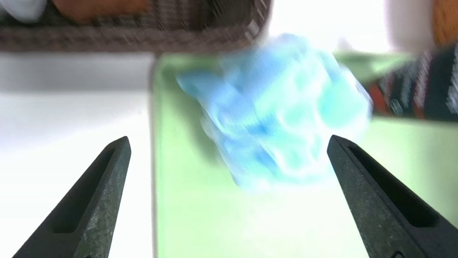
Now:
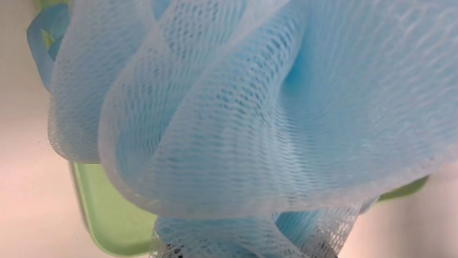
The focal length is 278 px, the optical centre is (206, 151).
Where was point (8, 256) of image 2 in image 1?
out of view
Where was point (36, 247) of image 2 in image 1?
out of view
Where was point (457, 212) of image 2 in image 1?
out of view
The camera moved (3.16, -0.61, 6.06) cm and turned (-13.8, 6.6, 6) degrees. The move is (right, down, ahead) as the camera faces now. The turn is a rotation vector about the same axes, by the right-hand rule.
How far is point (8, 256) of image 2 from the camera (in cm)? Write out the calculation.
Same point in image 1: out of view, so can't triangulate
Depth by eye ≈ 24.7 cm
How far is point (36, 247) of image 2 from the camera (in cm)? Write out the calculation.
Same point in image 1: out of view, so can't triangulate
Depth by eye ≈ 25.1 cm
